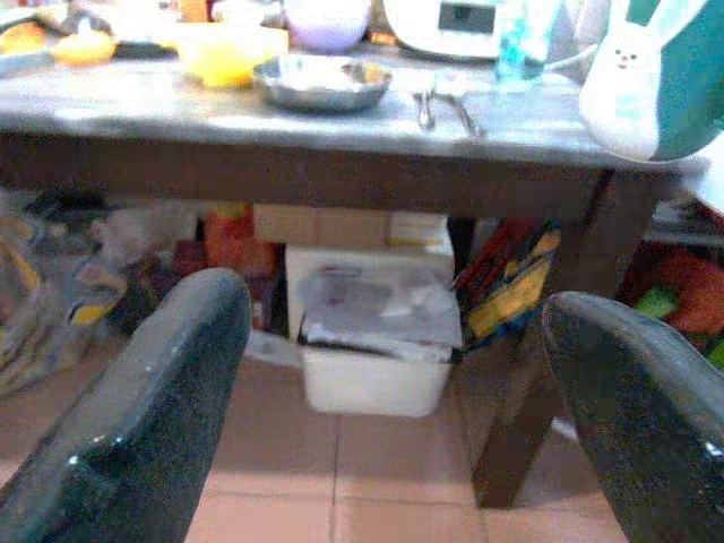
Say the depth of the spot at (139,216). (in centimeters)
103.8 cm
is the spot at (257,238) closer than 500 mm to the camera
Nope
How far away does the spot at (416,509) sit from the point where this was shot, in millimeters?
859 mm
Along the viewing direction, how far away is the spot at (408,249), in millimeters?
1020 mm
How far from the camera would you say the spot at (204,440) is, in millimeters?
76 mm
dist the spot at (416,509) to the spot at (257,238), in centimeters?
63.7 cm
